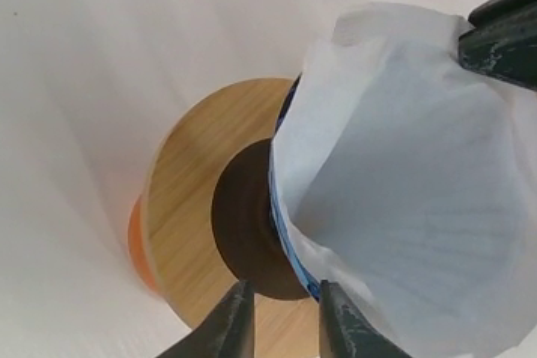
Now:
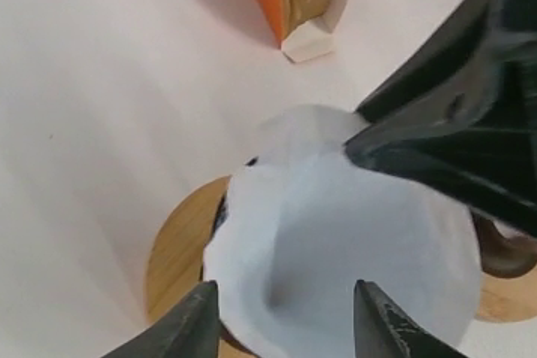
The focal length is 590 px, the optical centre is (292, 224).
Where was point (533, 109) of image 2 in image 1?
moved
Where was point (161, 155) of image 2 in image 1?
[148, 54]
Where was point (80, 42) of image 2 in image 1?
out of view
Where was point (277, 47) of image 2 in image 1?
out of view
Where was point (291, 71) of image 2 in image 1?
out of view
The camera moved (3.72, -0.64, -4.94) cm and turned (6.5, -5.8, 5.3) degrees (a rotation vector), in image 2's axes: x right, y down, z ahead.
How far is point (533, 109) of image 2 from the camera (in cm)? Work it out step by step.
Match in image 1: it moved, so can't triangulate
Depth ≈ 13.3 cm
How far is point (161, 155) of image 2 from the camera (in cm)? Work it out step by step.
Match in image 1: (148, 54)
Lens distortion: small
With the camera's turn undone = (148, 54) rotated by (-6.5, 5.8, -5.3) degrees = (201, 138)
Disparity in x = 201 − 161 = 40 px
Pixels from centre = 201 − 292 = -91 px
Depth = (focal length × move right − pixels from centre × move ahead) / disparity = (590 × 3.72 − (-91) × (-4.94)) / 40 = (2194.8 − 449.54) / 40 = 1745.26 / 40 = 43.6 cm
